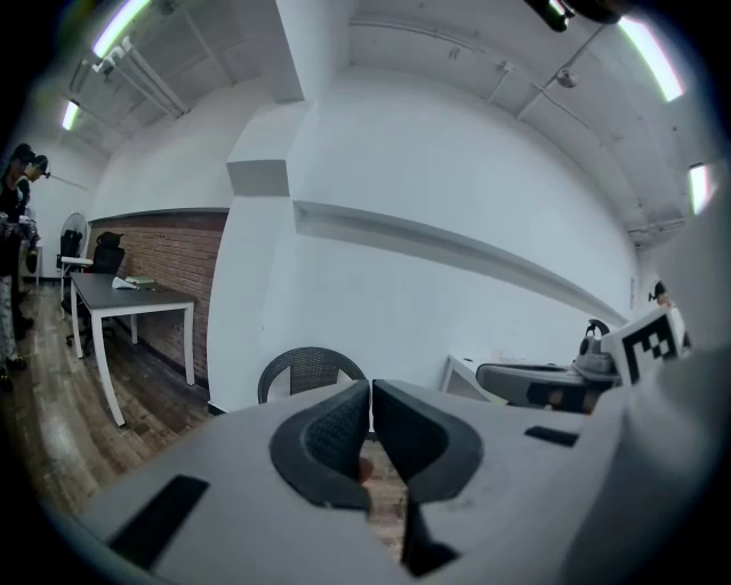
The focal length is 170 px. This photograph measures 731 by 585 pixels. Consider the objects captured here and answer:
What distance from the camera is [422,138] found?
0.886 m

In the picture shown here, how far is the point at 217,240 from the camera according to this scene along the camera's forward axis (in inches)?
41.07

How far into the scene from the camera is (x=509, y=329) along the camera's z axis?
42.01 inches

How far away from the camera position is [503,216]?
901mm

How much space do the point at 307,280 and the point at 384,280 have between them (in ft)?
1.551

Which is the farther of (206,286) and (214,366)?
(206,286)

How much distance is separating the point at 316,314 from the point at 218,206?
1040mm

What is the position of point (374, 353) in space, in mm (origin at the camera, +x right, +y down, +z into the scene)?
(44, 387, 1040)

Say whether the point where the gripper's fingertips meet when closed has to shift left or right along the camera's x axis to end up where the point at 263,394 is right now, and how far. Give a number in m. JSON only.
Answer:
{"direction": "left", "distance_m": 0.467}

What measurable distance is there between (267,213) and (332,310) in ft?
2.257

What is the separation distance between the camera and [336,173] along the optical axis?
87.5 centimetres

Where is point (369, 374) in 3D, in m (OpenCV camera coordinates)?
(0.016, 0.527, 1.038)

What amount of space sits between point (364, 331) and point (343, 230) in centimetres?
64.9

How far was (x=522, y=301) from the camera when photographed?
1.071 meters

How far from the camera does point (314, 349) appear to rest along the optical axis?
0.956 meters

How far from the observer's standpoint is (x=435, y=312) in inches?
41.43

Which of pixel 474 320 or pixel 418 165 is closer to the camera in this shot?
pixel 418 165

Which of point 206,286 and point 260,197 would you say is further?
point 206,286

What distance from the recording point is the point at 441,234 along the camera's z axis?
0.970m

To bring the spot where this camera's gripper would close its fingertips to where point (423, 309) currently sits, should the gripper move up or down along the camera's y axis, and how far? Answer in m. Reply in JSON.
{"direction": "down", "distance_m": 0.055}

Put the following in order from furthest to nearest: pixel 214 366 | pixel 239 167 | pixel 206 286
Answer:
pixel 206 286 → pixel 214 366 → pixel 239 167

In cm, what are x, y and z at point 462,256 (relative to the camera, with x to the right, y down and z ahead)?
(63.8, -23.8, 106.0)

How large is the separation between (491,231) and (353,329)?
1.058 meters

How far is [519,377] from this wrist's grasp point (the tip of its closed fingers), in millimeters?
128

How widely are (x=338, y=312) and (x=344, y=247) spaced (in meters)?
0.403

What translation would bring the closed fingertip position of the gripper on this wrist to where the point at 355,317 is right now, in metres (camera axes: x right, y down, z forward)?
(-0.076, 0.100, 0.929)

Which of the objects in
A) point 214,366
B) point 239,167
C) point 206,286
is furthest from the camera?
point 206,286
